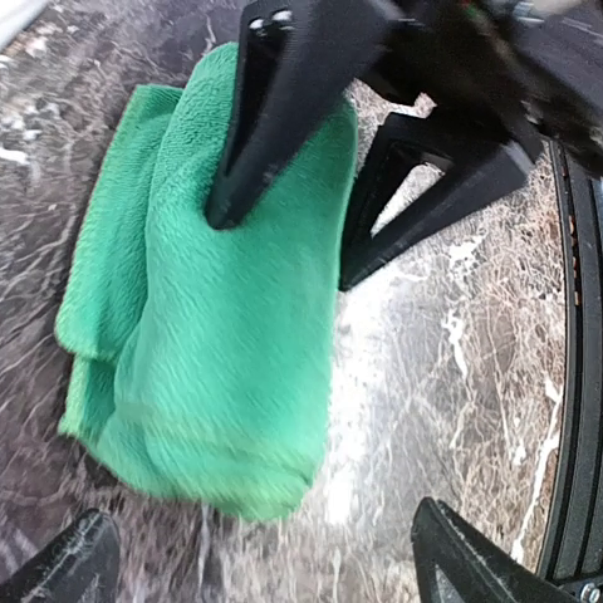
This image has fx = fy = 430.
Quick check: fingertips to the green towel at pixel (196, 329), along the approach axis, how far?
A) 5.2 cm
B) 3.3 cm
B
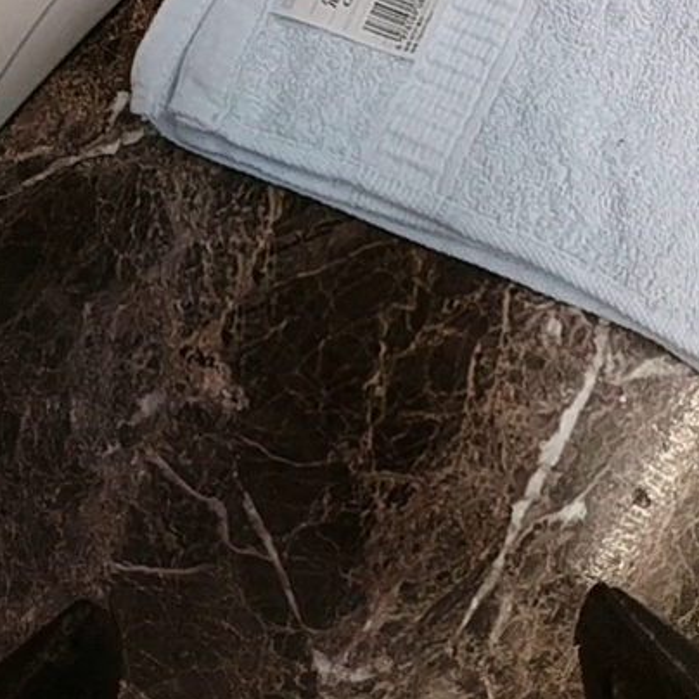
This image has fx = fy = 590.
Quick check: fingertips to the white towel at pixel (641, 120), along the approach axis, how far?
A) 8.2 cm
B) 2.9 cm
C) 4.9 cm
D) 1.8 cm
A
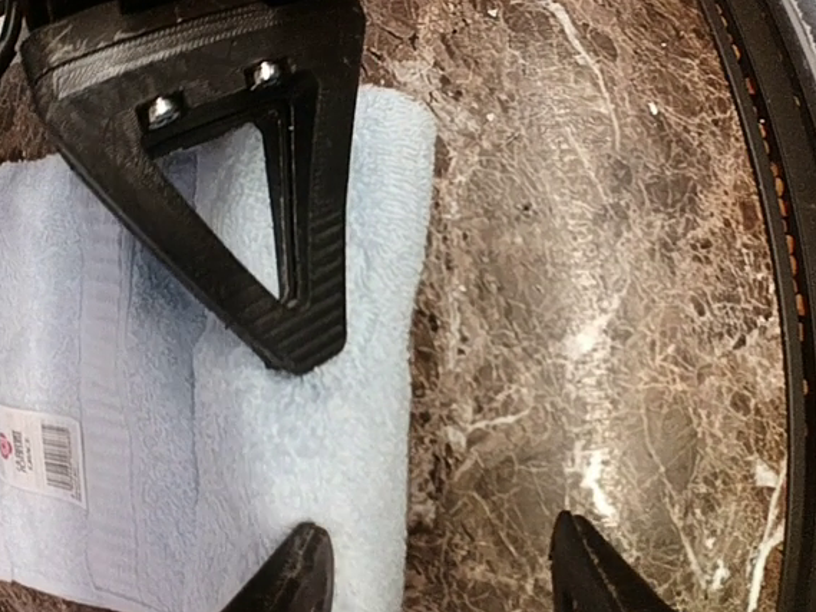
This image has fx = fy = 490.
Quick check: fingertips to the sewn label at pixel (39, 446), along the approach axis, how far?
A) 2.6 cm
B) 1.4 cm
A
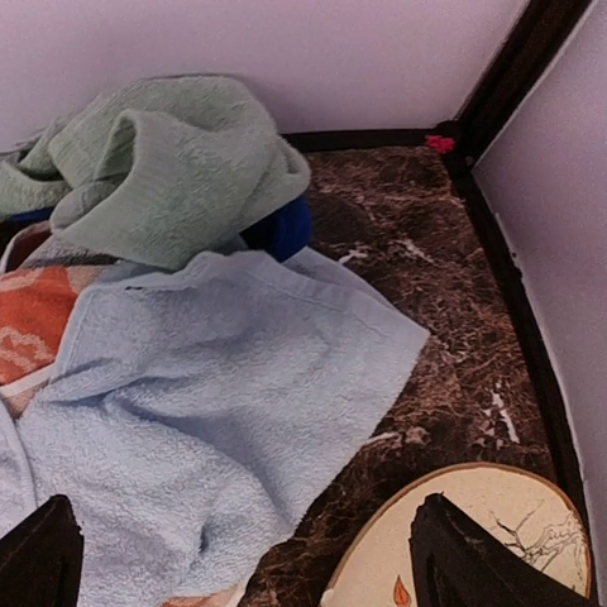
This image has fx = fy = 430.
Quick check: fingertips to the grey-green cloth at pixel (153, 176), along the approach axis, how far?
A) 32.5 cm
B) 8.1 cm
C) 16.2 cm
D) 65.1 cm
B
